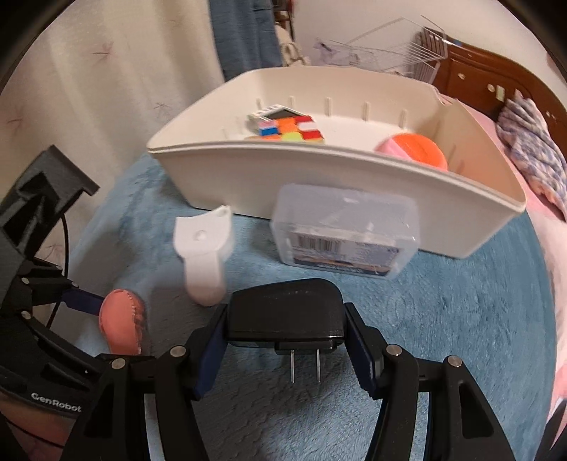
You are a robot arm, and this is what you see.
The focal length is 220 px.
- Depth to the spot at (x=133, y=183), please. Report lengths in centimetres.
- Estimated at 26.6 centimetres.
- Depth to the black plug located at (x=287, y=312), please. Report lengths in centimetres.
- Estimated at 9.9 centimetres.
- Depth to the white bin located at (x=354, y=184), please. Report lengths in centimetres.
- Estimated at 12.3 centimetres.
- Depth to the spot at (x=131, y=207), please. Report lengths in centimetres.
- Estimated at 23.4 centimetres.
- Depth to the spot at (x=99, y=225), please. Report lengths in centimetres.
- Estimated at 22.7 centimetres.
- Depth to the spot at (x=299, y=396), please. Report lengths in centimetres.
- Estimated at 11.6 centimetres.
